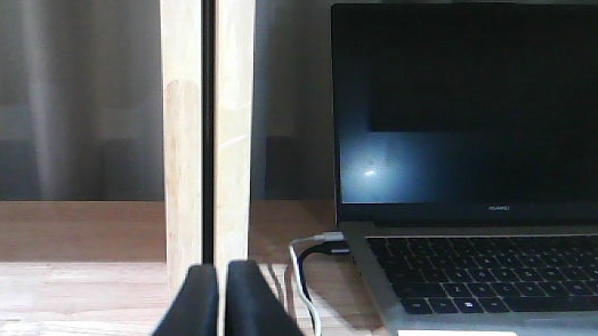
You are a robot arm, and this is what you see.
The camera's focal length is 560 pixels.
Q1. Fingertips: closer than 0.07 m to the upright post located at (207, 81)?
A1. No

